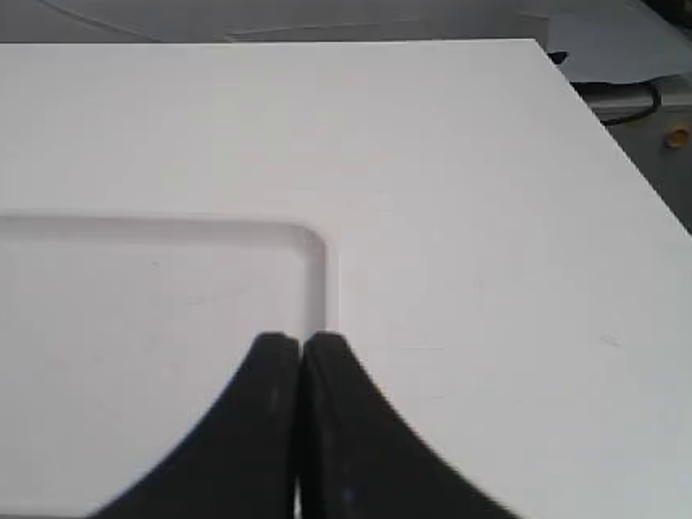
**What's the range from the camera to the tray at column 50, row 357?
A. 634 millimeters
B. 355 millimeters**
B

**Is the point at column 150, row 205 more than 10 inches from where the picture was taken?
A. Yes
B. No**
A

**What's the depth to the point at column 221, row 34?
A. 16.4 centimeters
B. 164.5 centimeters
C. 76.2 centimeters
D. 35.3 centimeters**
C

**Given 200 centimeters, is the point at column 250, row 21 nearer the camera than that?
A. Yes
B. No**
A

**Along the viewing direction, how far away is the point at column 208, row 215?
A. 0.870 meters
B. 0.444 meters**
B

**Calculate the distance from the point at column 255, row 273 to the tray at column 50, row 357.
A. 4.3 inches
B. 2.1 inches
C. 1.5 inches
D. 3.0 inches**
A

